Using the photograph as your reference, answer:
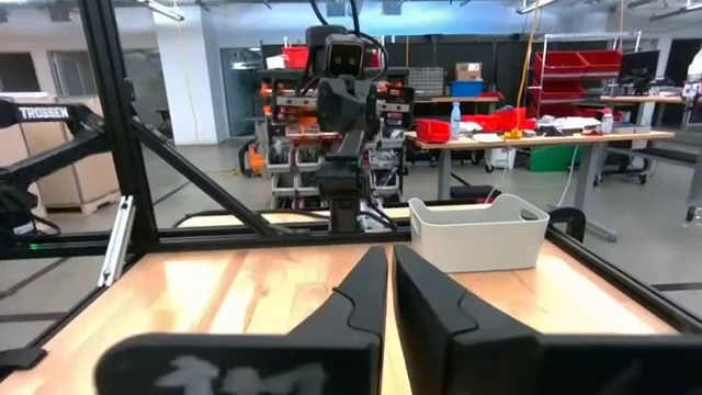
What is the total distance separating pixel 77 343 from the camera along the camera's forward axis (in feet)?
1.32

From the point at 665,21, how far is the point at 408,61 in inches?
134.76

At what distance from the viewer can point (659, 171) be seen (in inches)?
173.77

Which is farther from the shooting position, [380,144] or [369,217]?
[380,144]

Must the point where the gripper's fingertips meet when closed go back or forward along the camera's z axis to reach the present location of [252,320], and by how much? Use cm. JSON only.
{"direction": "forward", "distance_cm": 32.8}

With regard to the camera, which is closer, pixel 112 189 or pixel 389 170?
pixel 389 170

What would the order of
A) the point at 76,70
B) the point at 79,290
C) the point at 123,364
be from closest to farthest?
the point at 123,364, the point at 79,290, the point at 76,70

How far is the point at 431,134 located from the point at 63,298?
7.871ft

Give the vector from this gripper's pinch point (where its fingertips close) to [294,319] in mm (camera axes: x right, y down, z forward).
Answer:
(-82, 131, 328)

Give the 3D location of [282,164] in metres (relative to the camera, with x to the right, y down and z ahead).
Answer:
(-0.458, -0.230, 2.320)

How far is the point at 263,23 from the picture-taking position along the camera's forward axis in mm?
4914

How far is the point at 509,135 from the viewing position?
232.1 cm

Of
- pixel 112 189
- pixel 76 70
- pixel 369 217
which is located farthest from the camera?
pixel 76 70

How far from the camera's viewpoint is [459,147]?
223.4 cm

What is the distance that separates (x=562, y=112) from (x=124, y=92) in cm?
428.9

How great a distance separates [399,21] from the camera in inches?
183.23

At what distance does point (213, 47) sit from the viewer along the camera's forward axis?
498.6cm

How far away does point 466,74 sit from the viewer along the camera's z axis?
161.41 inches

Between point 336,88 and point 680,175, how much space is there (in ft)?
18.10

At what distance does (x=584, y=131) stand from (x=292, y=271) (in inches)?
106.38

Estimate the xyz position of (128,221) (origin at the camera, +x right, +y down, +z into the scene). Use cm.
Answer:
(-37.1, 3.6, 58.4)

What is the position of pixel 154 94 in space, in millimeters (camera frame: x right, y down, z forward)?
(-2848, -1497, 5044)

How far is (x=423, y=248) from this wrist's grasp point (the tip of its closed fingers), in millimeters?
436

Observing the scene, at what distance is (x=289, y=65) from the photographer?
2.16 meters

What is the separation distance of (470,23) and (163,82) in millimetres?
4330

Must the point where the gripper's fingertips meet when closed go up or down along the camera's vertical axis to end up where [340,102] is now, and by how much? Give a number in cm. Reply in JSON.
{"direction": "up", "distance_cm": 13.0}
